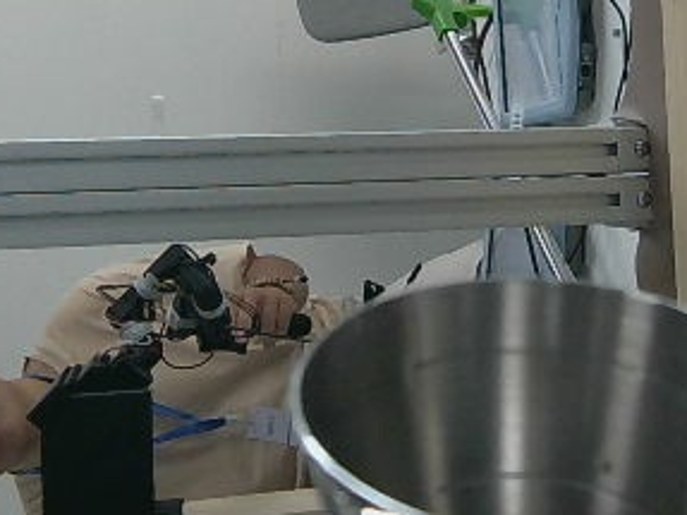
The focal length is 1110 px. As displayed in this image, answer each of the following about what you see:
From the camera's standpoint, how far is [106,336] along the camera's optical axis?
1915 mm

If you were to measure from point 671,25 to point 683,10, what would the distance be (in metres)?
0.02

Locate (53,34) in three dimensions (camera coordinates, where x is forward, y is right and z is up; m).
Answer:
(2.576, -0.664, 0.512)

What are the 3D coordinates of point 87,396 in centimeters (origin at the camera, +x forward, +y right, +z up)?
(127.4, -28.0, -15.0)

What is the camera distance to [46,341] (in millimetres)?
1935

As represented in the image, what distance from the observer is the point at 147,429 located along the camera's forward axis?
4.243 feet

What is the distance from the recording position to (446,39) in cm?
125.2

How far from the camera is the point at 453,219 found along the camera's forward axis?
689 millimetres

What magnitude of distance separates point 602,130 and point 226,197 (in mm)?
241

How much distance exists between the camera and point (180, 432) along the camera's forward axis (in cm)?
176.5

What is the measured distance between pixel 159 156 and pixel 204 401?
117.0cm

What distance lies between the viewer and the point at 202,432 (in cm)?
176.9

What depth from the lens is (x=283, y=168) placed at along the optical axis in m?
0.67

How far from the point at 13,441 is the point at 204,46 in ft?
3.96

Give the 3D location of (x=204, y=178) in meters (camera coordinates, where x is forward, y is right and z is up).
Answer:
(0.662, -0.081, 0.047)

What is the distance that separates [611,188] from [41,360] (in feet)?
4.60

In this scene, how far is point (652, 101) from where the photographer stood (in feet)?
2.27
